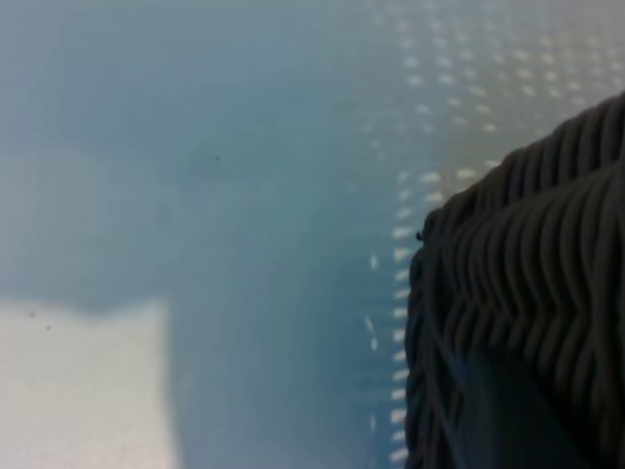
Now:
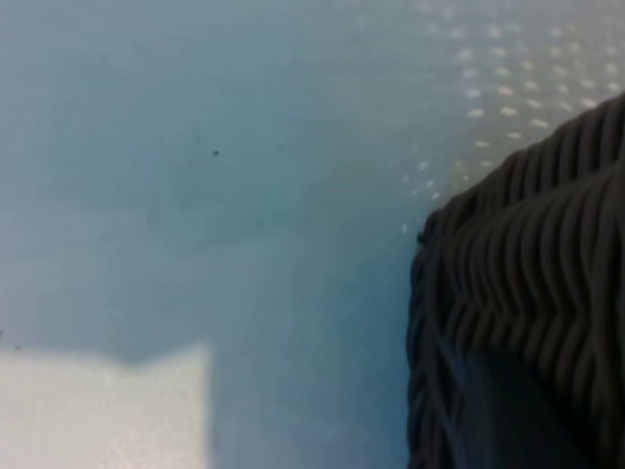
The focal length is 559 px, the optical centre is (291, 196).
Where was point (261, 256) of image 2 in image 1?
[255, 245]
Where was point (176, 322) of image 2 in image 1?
[181, 303]
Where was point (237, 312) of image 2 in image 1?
[235, 295]
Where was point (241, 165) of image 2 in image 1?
[237, 165]
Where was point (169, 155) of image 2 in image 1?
[175, 157]
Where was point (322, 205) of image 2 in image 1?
[309, 201]
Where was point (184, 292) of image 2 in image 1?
[188, 277]
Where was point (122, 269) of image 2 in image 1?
[135, 256]
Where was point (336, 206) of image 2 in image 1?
[321, 202]
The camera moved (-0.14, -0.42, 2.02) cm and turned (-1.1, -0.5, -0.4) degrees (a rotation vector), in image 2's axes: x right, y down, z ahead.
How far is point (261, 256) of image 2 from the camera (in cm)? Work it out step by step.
In image 1: (255, 245)
Lens distortion: small
With the camera's turn undone = (255, 245) rotated by (1.1, 0.5, 0.4) degrees = (260, 234)
Parallax in y = 234 − 256 = -22 px
Pixels from centre = 234 − 196 = 38 px
Depth = (focal length × move down − pixels from centre × move ahead) ÷ parallax = (559 × (-0.42) − 38 × 2.02) ÷ (-22) = (-234.78 − 76.76) ÷ (-22) = -311.54 ÷ (-22) = 14.2 cm
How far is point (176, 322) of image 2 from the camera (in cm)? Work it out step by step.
In image 1: (181, 303)
Lens distortion: small
With the camera's turn undone = (181, 303) rotated by (1.1, 0.5, 0.4) degrees = (186, 291)
Parallax in y = 291 − 322 = -31 px
Pixels from centre = 291 − 196 = 95 px
Depth = (focal length × move down − pixels from centre × move ahead) ÷ parallax = (559 × (-0.42) − 95 × 2.02) ÷ (-31) = (-234.78 − 191.9) ÷ (-31) = -426.68 ÷ (-31) = 13.8 cm
